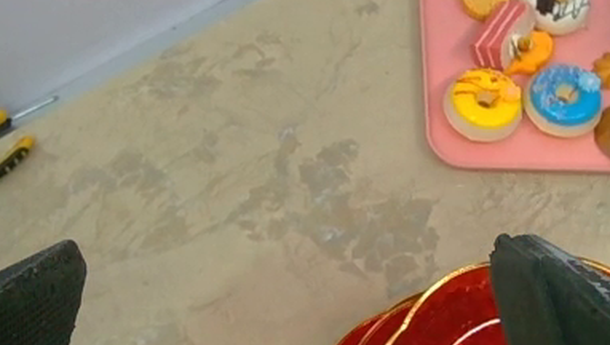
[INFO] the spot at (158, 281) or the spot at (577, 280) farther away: The spot at (158, 281).
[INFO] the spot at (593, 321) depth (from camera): 100 millimeters.
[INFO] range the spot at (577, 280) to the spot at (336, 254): 460 millimeters.
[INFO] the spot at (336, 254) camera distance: 568 millimeters.
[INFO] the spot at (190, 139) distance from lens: 614 millimeters.
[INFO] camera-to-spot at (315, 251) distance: 569 millimeters.
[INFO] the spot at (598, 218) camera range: 577 millimeters.
